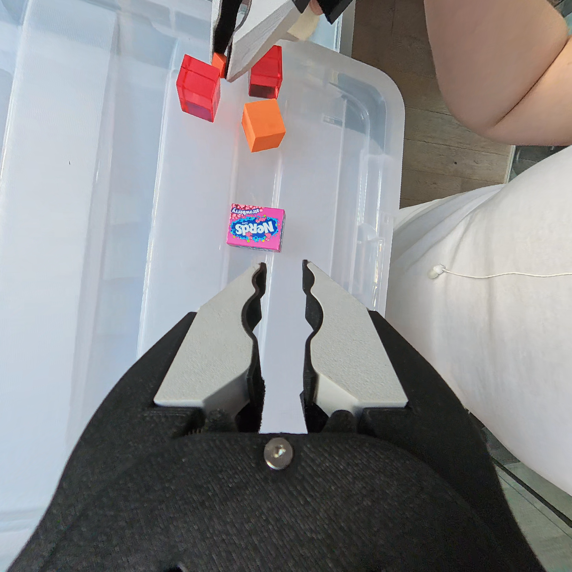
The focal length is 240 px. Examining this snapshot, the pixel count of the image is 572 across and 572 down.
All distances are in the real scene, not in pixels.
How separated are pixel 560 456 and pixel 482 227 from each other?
228 millimetres

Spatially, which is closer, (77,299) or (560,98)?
(77,299)

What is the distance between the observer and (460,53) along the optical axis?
0.750ft

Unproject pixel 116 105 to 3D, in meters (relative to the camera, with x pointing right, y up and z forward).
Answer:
(-0.126, 0.134, 0.178)

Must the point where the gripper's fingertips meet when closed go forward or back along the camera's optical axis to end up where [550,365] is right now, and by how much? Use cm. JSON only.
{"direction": "forward", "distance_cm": 5.5}

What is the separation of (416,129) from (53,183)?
1758 millimetres

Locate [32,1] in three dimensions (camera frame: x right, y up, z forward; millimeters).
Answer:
(-174, 195, 164)

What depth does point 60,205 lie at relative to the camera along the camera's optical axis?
0.167m

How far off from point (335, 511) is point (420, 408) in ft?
0.110

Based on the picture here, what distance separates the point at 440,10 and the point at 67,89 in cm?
30.6

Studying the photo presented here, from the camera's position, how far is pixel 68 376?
0.170 metres

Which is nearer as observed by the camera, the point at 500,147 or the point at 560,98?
the point at 560,98

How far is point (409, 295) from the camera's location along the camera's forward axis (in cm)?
35.4

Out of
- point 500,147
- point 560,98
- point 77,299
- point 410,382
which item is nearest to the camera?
point 410,382

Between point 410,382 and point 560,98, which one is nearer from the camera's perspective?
point 410,382

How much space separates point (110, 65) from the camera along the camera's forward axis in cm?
17.7

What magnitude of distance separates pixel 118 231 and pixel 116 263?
2.4 cm

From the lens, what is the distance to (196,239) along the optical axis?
19.0 centimetres

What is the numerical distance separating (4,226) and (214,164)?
0.478ft

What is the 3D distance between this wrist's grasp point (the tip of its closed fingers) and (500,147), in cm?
213.6

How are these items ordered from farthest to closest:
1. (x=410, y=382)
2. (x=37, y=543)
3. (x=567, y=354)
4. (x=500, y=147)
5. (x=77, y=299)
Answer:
1. (x=500, y=147)
2. (x=567, y=354)
3. (x=77, y=299)
4. (x=410, y=382)
5. (x=37, y=543)

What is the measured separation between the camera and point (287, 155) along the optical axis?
21.0 centimetres

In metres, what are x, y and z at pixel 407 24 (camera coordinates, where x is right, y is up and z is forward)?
(0.658, 1.408, 1.294)

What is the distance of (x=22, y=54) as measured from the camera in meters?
0.162

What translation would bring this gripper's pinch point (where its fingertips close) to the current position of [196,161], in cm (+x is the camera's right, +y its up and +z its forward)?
(-7.1, 8.5, 3.8)

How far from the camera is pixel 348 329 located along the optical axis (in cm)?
8.6

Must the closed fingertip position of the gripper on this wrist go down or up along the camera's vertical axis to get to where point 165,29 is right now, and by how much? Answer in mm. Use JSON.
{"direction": "up", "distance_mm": 185}
